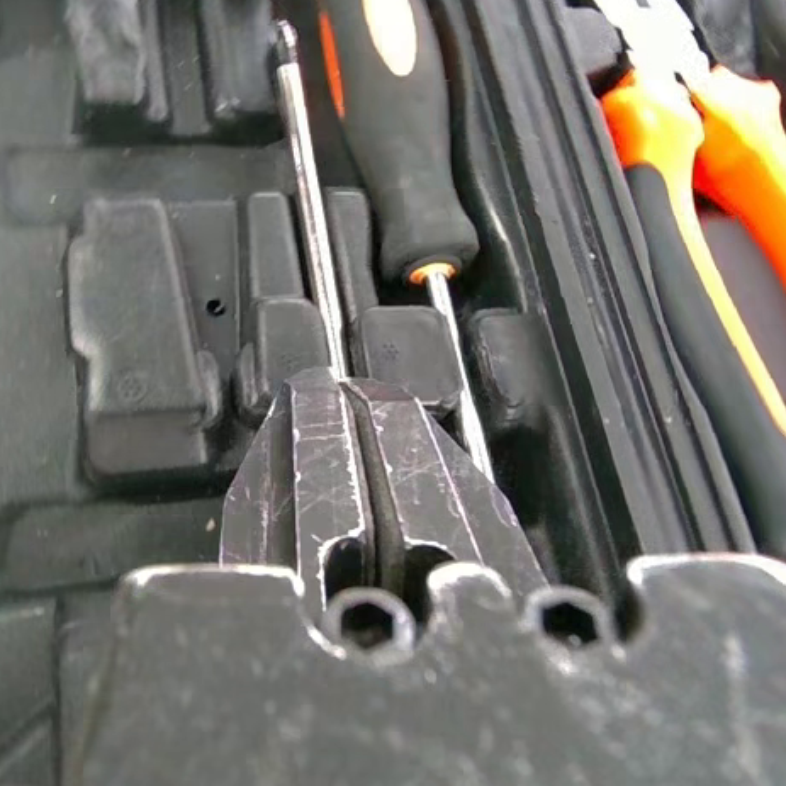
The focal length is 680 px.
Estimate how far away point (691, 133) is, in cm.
14.0
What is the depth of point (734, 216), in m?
0.147
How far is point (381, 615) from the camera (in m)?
0.055
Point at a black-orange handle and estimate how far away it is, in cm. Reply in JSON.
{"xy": [393, 126], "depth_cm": 13.4}
